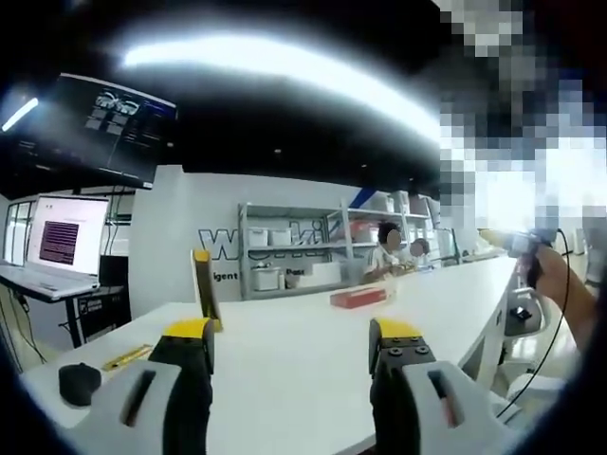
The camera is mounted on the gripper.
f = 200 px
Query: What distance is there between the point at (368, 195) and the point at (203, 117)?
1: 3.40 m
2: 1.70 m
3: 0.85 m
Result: 1
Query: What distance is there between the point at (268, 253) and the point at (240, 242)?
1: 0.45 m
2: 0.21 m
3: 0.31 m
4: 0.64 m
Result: 1
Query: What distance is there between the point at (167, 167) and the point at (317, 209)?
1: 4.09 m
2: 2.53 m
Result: 2
